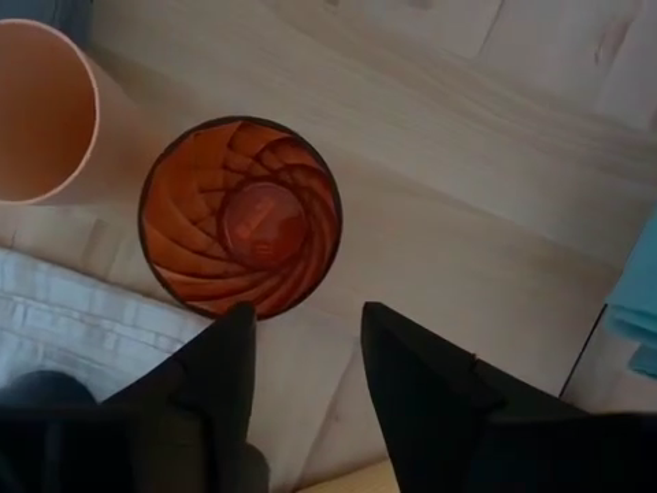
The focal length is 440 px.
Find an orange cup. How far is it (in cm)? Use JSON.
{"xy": [37, 141], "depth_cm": 23.0}
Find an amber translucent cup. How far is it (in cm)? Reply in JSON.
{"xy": [268, 234], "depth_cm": 29.9}
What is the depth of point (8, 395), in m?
0.302
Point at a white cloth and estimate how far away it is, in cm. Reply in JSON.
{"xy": [4, 315], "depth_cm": 35.5}
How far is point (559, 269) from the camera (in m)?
0.295
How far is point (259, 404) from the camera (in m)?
0.355
